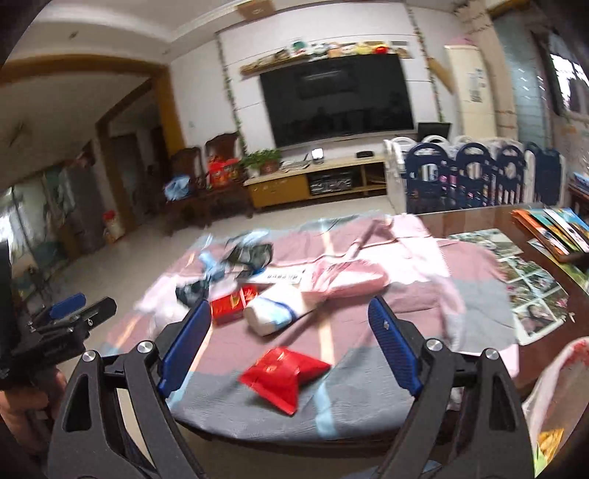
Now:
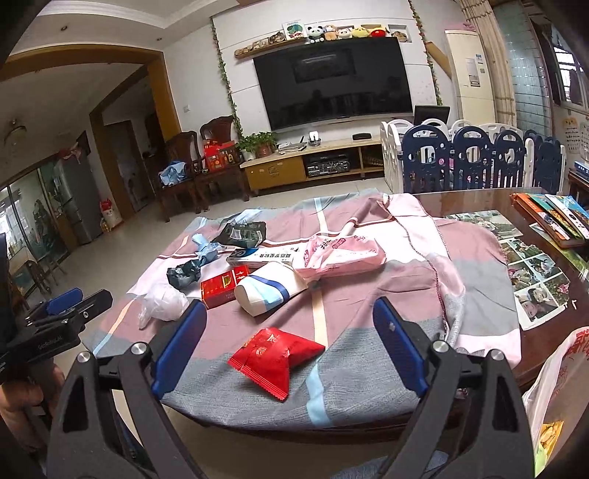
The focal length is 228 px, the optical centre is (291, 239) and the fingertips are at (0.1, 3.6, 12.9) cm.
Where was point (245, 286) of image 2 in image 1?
[255, 307]
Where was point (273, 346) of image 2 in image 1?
[283, 364]
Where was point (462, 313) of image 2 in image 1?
[462, 331]
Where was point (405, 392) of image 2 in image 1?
[406, 404]
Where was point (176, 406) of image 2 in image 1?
[185, 420]
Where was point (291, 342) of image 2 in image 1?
[300, 360]
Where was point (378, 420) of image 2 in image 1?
[383, 432]
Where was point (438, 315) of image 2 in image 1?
[438, 333]
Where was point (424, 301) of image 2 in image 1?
[425, 320]
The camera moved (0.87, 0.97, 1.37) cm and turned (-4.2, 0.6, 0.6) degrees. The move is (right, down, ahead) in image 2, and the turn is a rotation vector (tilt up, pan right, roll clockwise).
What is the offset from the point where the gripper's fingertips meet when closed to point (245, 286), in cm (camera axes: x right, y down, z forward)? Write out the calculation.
Same point in image 1: (255, 307)
Lens distortion: small
With the camera's turn undone = (255, 307) rotated by (4.2, -0.6, -0.6) degrees = (254, 290)
Parallax in x = 254 − 245 = 9 px, too small to triangulate
Depth ≈ 29.5 cm
Right of the camera ≈ -6.1 cm
Down from the camera ≈ 6.4 cm
From the fingertips = (right, down, depth) − fingertips = (-6.1, 6.4, 29.5) − (0.1, 3.6, 12.9) = (-6.2, 2.8, 16.6) cm
Is that point where the fingertips would close? no
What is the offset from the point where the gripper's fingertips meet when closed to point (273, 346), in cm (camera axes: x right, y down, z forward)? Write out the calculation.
Same point in image 1: (283, 364)
Lens distortion: too large to triangulate
Depth ≈ 21.1 cm
Right of the camera ≈ -1.8 cm
Down from the camera ≈ 10.8 cm
From the fingertips = (right, down, depth) − fingertips = (-1.8, 10.8, 21.1) − (0.1, 3.6, 12.9) = (-1.9, 7.2, 8.2) cm
Is that point where the fingertips would close? no
